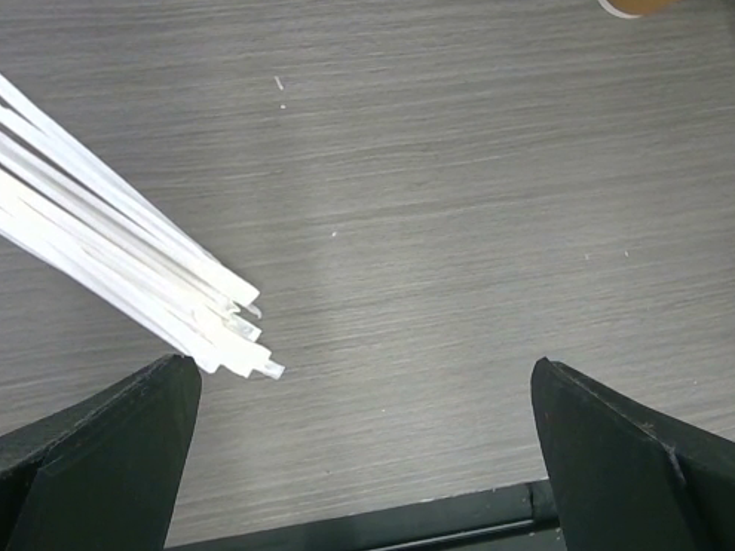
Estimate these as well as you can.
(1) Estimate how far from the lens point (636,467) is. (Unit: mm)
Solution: 91 mm
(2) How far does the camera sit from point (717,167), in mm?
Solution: 480 mm
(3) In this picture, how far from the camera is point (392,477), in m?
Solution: 0.448 m
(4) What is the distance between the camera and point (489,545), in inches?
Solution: 18.0 in
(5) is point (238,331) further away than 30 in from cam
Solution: No
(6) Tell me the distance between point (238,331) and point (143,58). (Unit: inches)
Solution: 8.3 in
